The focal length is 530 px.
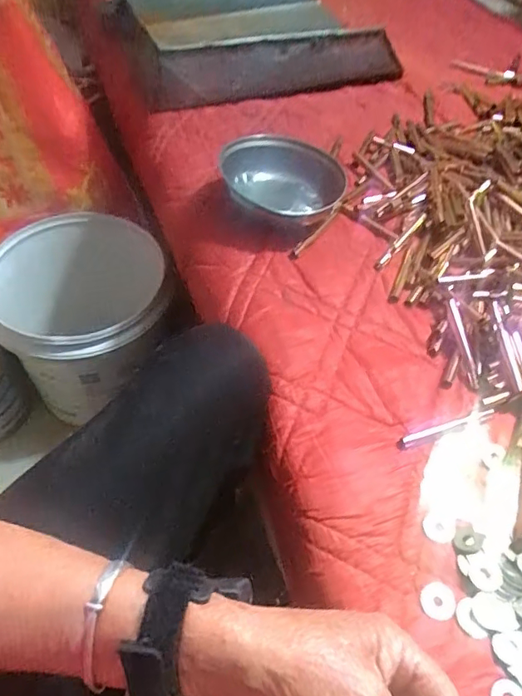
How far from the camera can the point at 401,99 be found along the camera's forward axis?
779 mm

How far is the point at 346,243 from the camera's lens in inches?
23.08

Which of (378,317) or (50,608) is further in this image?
(378,317)

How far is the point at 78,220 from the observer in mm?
874

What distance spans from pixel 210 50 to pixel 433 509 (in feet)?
2.00

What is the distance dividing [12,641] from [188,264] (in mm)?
405

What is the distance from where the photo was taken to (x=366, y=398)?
470mm

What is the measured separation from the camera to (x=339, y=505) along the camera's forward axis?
1.326ft

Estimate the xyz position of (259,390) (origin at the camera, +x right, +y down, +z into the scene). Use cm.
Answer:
(-0.1, 3.5, 43.7)

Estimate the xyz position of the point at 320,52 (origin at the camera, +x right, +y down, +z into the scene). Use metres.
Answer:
(0.080, -0.399, 0.717)

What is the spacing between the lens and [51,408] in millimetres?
876

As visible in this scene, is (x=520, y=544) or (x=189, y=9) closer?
(x=520, y=544)

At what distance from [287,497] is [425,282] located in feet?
0.91

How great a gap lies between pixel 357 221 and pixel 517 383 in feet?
0.83

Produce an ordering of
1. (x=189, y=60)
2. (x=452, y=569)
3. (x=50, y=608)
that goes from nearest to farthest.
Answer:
(x=50, y=608) < (x=452, y=569) < (x=189, y=60)

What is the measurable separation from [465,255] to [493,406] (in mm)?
182

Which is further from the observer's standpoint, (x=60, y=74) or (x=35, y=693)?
(x=60, y=74)

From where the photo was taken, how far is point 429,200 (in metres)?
0.61

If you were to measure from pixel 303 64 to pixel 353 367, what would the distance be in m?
0.47

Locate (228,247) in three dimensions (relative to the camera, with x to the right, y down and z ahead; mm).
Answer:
(-34, -108, 569)

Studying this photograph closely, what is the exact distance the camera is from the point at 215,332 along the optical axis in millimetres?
444

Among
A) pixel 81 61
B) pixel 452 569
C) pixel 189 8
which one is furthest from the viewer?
pixel 81 61

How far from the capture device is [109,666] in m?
0.27
